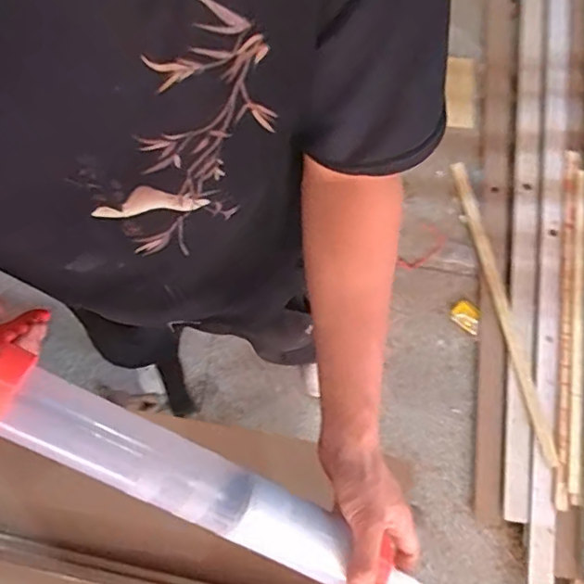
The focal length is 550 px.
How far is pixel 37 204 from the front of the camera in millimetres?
324

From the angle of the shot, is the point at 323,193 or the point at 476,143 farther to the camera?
the point at 476,143

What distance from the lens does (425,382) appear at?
1.52m

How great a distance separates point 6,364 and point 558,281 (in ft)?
4.75

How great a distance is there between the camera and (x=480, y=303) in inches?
60.51

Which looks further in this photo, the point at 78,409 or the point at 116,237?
the point at 78,409

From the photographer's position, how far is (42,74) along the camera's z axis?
0.24m

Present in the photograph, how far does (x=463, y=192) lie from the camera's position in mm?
1621

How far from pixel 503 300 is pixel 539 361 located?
0.19 metres

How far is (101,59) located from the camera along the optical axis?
0.23 meters

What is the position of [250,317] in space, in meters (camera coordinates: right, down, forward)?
(-0.053, 0.033, 0.698)

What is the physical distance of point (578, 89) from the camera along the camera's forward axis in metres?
1.63

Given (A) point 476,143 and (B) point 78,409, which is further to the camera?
(A) point 476,143

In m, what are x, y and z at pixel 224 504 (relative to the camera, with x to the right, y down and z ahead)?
(-0.053, 0.169, 0.434)

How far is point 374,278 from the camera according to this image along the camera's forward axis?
1.505 feet

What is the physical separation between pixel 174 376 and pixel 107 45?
0.53 meters

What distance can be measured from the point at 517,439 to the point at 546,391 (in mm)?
147

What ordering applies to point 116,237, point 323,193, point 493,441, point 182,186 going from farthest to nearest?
point 493,441, point 323,193, point 116,237, point 182,186

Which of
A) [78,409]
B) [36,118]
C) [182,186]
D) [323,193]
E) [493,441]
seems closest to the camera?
[36,118]

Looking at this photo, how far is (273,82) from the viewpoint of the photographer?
253mm

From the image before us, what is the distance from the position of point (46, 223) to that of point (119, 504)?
0.39 metres

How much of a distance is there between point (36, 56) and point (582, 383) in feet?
4.93

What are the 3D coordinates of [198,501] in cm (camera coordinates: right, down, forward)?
(-7.3, 16.5, 43.0)
